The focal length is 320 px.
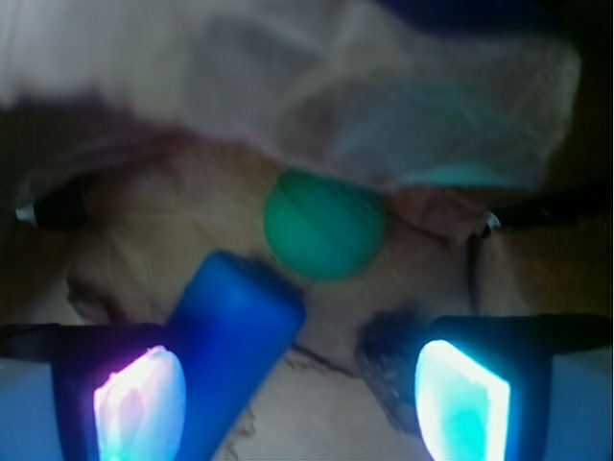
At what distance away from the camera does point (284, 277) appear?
0.383 ft

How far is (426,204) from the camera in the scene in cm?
11.1

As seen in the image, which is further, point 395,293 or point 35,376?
point 395,293

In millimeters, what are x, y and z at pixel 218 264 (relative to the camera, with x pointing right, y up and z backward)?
(-19, -8, -83)

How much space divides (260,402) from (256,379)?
0.032 metres

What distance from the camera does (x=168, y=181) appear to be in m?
0.119

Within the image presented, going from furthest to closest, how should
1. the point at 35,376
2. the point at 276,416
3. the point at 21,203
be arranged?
1. the point at 276,416
2. the point at 21,203
3. the point at 35,376

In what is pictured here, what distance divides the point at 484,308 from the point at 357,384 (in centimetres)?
5.5

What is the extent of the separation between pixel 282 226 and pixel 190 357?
46 mm

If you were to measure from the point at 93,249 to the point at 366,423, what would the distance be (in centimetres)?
11.7

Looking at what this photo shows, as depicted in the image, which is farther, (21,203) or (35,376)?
(21,203)

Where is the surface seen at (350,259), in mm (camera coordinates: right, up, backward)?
(19, -8, -100)

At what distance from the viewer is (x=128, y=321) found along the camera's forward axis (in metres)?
0.112

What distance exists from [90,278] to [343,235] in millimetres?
93

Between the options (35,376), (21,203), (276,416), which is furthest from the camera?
(276,416)

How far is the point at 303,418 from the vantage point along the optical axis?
107 millimetres

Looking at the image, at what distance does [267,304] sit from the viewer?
7.9 centimetres

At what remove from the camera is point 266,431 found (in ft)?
0.348

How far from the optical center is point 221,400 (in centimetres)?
8.1

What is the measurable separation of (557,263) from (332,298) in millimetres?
72

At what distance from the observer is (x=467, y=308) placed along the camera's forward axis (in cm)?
11.7

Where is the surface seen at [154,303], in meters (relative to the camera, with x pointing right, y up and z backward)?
(-0.049, -0.025, -0.113)

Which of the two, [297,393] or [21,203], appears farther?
[297,393]
